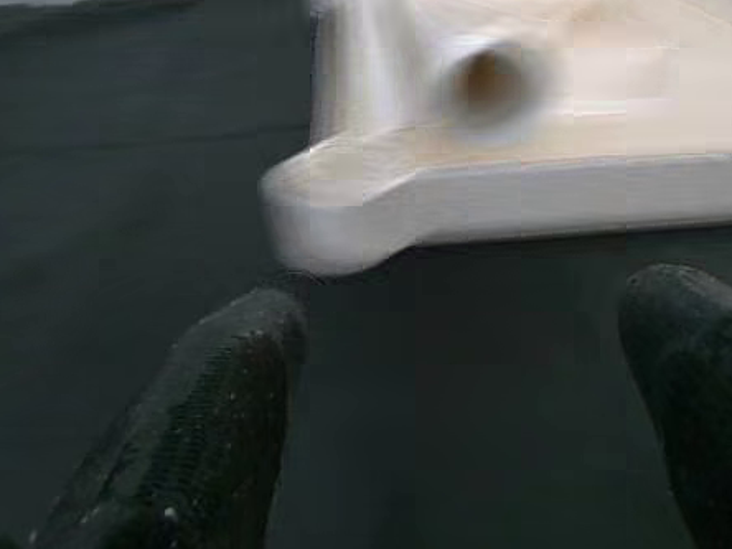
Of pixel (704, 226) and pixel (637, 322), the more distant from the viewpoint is pixel (704, 226).
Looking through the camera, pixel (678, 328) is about 8.1 centimeters away.
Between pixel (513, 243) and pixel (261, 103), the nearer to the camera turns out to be pixel (513, 243).
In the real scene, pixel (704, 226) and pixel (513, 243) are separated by 8.9 centimeters, point to point.
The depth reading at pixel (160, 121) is 44.4 centimeters.
